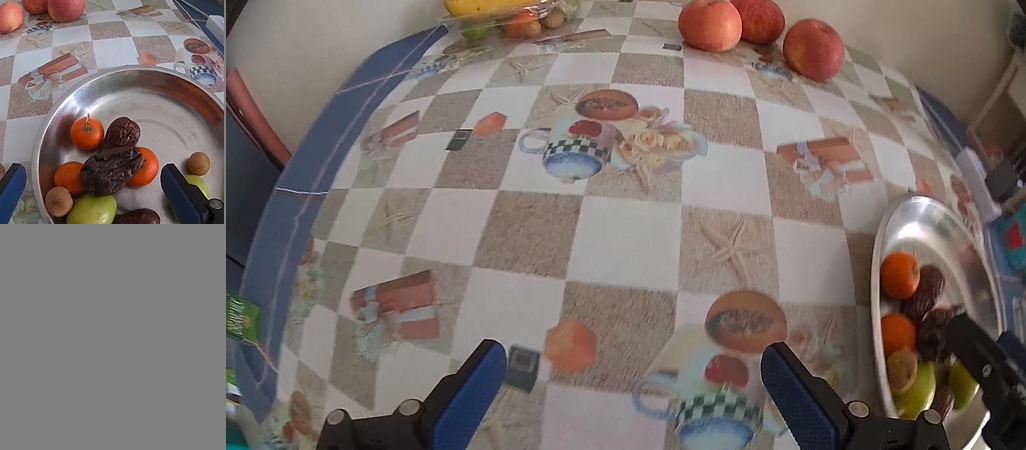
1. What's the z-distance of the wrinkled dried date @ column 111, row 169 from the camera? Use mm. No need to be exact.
Roughly 139 mm from the viewpoint.
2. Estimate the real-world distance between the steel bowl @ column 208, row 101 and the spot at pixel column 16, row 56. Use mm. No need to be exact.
292 mm
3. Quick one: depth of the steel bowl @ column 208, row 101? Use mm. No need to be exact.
About 207 mm.
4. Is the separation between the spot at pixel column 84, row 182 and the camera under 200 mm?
Yes.
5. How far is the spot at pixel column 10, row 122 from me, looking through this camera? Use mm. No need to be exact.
Around 216 mm.
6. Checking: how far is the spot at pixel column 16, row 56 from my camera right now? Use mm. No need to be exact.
I'd estimate 269 mm.
